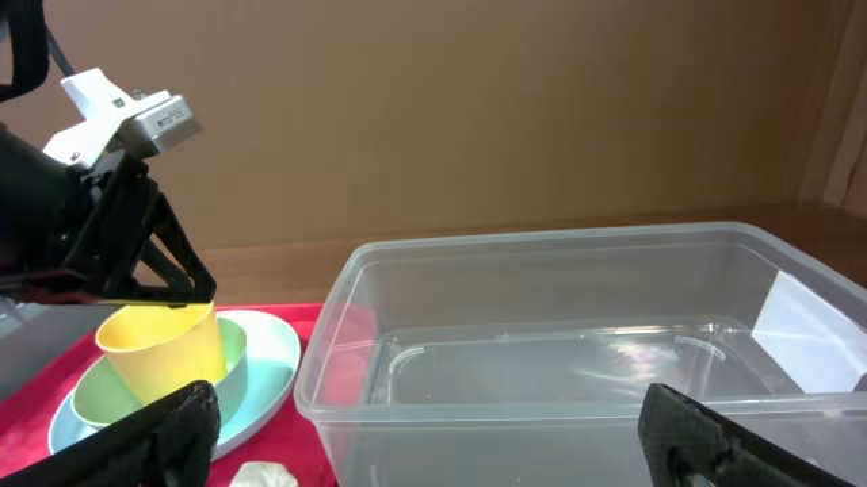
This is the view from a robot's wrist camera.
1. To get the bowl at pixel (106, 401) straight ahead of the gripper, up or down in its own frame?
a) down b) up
a
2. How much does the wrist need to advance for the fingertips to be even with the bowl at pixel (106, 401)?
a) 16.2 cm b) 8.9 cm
a
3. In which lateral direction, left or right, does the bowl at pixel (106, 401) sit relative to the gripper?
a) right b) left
b
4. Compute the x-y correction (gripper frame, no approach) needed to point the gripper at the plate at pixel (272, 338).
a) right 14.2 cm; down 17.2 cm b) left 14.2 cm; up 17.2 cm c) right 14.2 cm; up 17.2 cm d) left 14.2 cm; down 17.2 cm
d
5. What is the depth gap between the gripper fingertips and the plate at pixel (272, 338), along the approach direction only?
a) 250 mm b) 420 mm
a
